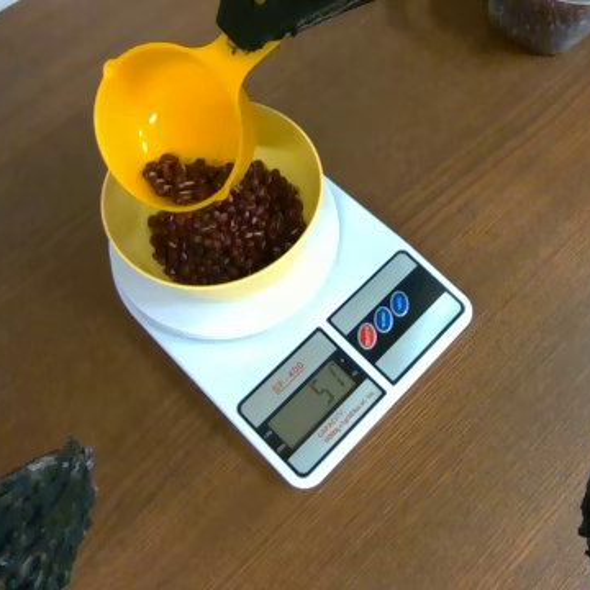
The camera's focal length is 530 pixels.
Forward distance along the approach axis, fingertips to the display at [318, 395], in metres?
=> Roughly 0.179 m ahead of the tips.
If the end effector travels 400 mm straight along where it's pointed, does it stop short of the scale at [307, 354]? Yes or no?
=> No
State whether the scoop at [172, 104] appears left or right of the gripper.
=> I'd say left.
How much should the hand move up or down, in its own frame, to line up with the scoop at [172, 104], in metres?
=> In the tool frame, the vertical correction needed to align with the scoop at [172, 104] is 0.047 m up.
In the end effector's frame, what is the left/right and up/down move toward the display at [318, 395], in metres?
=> Go 0.016 m to the left and 0.114 m down.
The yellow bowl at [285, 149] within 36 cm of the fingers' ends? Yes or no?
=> Yes
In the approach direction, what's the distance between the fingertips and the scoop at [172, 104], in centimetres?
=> 15.8 cm forward.
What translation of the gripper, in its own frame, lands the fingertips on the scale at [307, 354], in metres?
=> Measured from the fingertips in gripper coordinates, the scale at [307, 354] lies 0.023 m to the left, 0.096 m down and 0.195 m forward.
